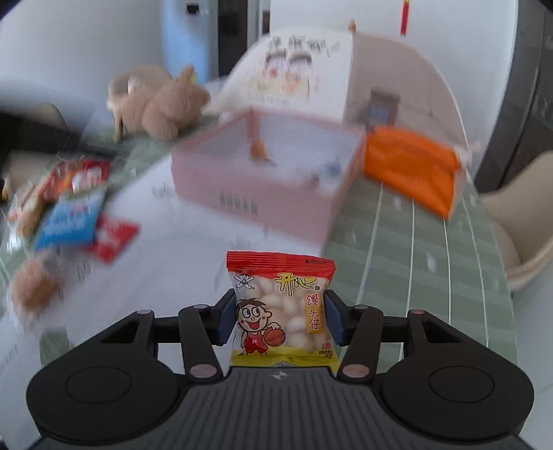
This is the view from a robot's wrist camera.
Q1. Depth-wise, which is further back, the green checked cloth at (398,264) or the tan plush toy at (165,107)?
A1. tan plush toy

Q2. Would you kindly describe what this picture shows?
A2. A black gripper is at a red and yellow snack packet with a cartoon character on it, with an open pink box, a tan plush toy, an orange item and several other packets on a surface with green checked and pale patterned areas behind it.

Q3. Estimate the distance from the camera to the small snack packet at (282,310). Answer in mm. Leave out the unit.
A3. 126

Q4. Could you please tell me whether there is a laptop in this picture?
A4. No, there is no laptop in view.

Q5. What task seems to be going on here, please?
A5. A black gripper seems to be picking up or moving a snack packet, perhaps to put it in the open pink box.

